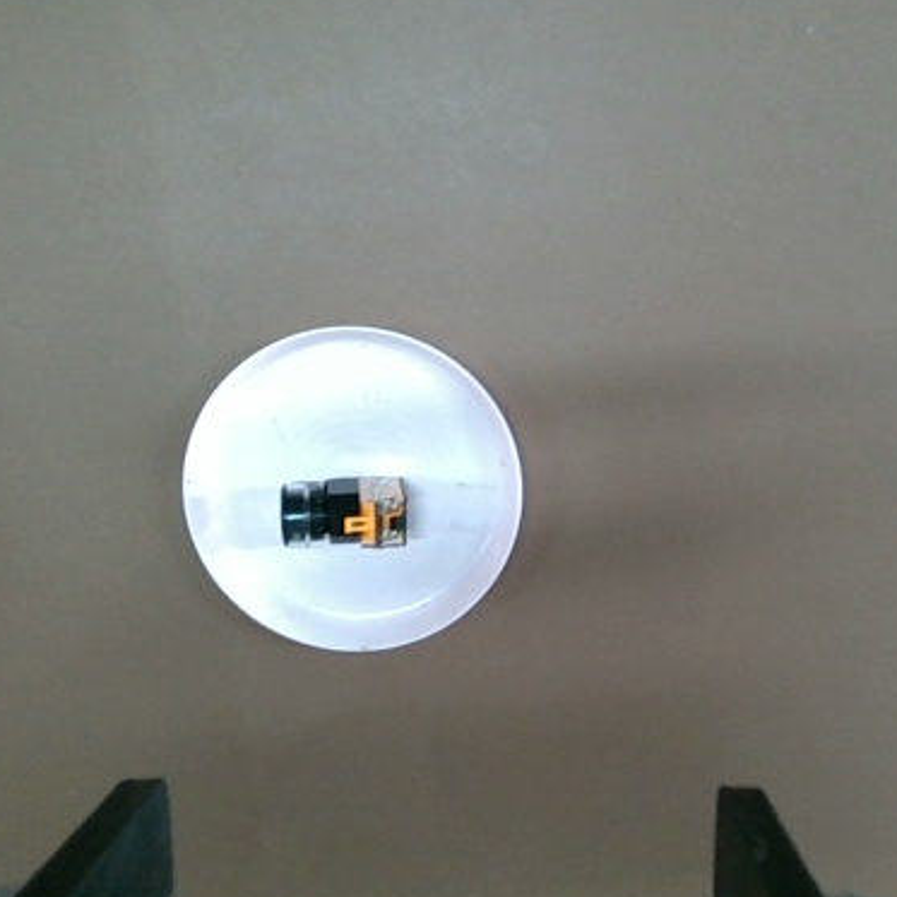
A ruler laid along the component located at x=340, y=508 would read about 6 cm.
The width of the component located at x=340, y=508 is 3 cm.
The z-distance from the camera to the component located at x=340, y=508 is 50 cm.
